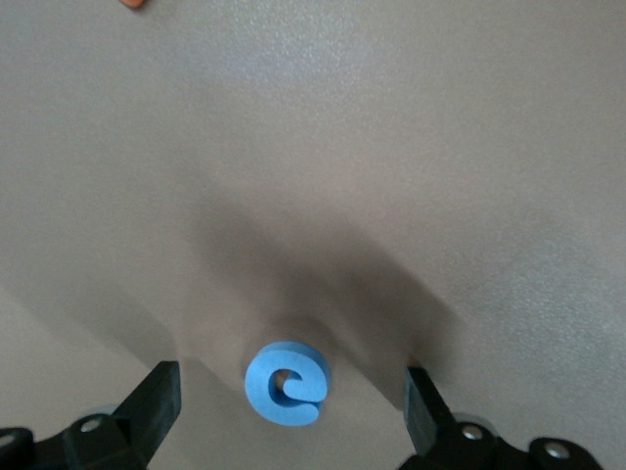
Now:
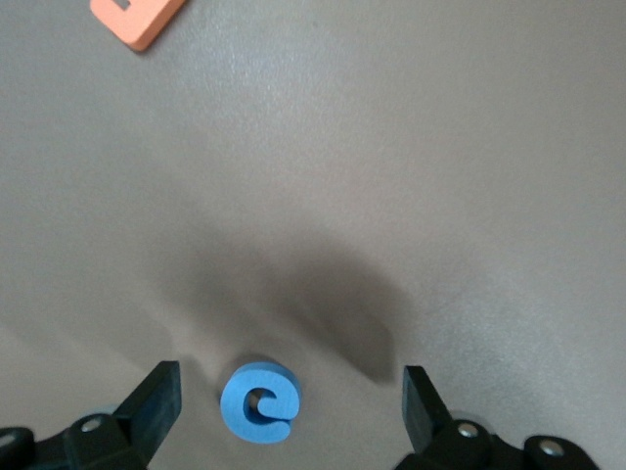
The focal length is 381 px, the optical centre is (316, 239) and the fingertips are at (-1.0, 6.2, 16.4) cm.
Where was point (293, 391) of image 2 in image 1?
[320, 373]
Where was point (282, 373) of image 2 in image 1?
[307, 354]
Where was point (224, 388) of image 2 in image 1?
[247, 368]
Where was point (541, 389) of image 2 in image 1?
[613, 375]
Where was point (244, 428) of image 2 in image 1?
[269, 410]
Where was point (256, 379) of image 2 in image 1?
[280, 360]
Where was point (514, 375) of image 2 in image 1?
[578, 358]
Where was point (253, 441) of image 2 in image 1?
[281, 423]
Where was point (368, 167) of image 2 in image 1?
[396, 120]
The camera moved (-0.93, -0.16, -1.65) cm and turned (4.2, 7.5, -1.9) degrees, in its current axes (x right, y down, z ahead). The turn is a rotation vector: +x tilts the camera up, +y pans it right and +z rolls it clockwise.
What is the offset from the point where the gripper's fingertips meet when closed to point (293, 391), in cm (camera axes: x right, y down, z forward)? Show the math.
Match in image 1: (320, 373)
Lens distortion: small
Corrected for the turn = (320, 373) rotated by (-4.2, -7.5, 1.9) degrees = (264, 406)
Disparity in x = 264 - 293 = -29 px
Pixels from centre = 264 - 316 = -52 px
Depth = (focal length * move right - pixels from centre * move ahead) / disparity = (381 * (-0.93) - (-52) * (-1.65)) / (-29) = (-354.33 - 85.8) / (-29) = -440.13 / (-29) = 15.2 cm
Right of the camera = (x - centre x) * depth / focal length = (293 - 316) * 15.2 / 381 = -0.9 cm
Down from the camera = (y - centre y) * depth / focal length = (391 - 239) * 15.2 / 381 = 6.1 cm
From the fingertips = (right, down, depth) - fingertips = (-0.9, 6.1, 15.2) - (-1.0, 6.2, 16.4) = (0.1, -0.1, -1.2) cm
Between the fingers? yes
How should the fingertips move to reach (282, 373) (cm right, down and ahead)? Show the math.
Match in image 1: (307, 354)
Lens distortion: small
Corrected for the turn = (307, 354) rotated by (-4.2, -7.5, 1.9) degrees = (251, 386)
Disparity in x = 251 - 282 = -31 px
Pixels from centre = 251 - 316 = -65 px
Depth = (focal length * move right - pixels from centre * move ahead) / disparity = (381 * (-0.93) - (-65) * (-1.65)) / (-31) = (-354.33 - 107.25) / (-31) = -461.58 / (-31) = 14.9 cm
Right of the camera = (x - centre x) * depth / focal length = (282 - 316) * 14.9 / 381 = -1.3 cm
Down from the camera = (y - centre y) * depth / focal length = (373 - 239) * 14.9 / 381 = 5.2 cm
From the fingertips = (right, down, depth) - fingertips = (-1.3, 5.2, 14.9) - (-1.0, 6.2, 16.4) = (-0.3, -1.0, -1.5) cm
Between the fingers? maybe
